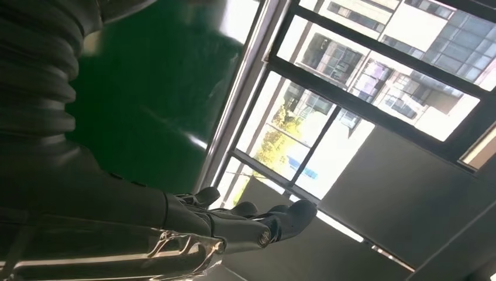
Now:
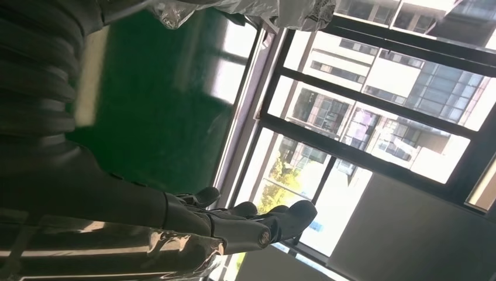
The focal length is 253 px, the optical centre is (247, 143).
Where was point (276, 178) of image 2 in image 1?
[279, 125]
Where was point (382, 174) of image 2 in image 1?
[385, 128]
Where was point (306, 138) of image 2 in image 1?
[314, 85]
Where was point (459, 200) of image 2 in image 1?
[453, 158]
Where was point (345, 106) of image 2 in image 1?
[358, 56]
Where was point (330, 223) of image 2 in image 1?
[324, 172]
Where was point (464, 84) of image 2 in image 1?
[491, 41]
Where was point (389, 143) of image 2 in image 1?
[397, 99]
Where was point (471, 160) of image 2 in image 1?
[475, 122]
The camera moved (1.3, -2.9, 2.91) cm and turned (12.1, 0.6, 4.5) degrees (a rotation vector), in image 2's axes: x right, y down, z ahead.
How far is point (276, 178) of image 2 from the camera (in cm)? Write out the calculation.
In image 1: (279, 125)
Lens distortion: small
With the camera's turn undone = (279, 125) rotated by (-12.1, -0.6, -4.5) degrees = (277, 176)
Parallax in y = 176 - 178 = -2 px, too small to triangulate
Estimated depth ~ 326.0 cm
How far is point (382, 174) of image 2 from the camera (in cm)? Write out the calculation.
In image 1: (385, 128)
Lens distortion: small
With the camera's turn undone = (385, 128) rotated by (-12.1, -0.6, -4.5) degrees = (383, 171)
Parallax in y = 171 - 174 = -3 px, too small to triangulate
Estimated depth ~ 263.7 cm
